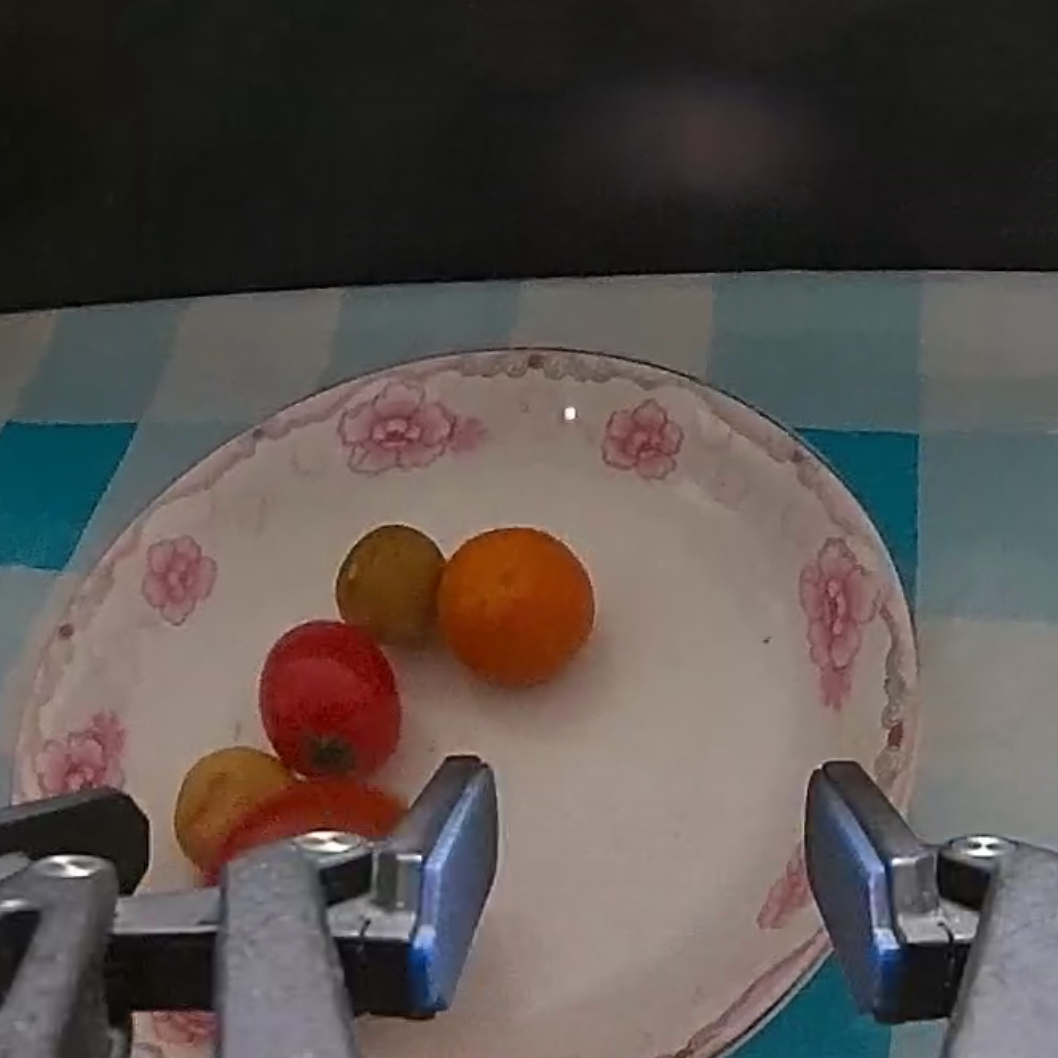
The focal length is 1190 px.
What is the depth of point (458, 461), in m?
0.280
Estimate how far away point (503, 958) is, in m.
0.209
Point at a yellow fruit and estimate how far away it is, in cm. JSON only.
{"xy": [225, 798], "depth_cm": 21.4}
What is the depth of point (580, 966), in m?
0.205
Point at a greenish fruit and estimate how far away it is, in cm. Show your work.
Position in the image: (393, 583)
Endpoints: (337, 576), (438, 591)
Span in the image = √((438 − 337)² + (591 − 576)²) = 102 px
Real span ≈ 2.2 cm
Depth = focal length × real span ÷ span in the image = 1190 × 2.2 ÷ 102 = 25.7 cm
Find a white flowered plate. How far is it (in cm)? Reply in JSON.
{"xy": [800, 524], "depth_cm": 24.3}
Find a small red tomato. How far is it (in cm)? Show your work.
Position in the image: (329, 699)
Endpoints: (326, 621), (333, 776)
Span in the image = √((333 − 326)² + (776 − 621)²) = 155 px
Real span ≈ 3.1 cm
Depth = focal length × real span ÷ span in the image = 1190 × 3.1 ÷ 155 = 23.8 cm
